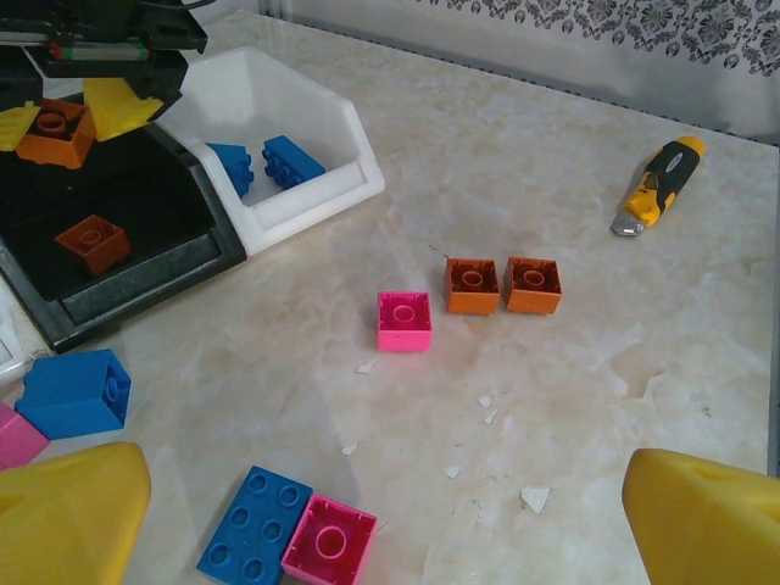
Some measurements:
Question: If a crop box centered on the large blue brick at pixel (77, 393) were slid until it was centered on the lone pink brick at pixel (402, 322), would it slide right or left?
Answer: Right

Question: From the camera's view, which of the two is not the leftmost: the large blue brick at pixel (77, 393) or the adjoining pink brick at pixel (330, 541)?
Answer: The adjoining pink brick

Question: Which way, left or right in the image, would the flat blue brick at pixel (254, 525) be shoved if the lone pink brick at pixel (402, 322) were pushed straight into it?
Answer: Left

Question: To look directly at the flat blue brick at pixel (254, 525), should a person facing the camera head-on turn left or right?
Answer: Right

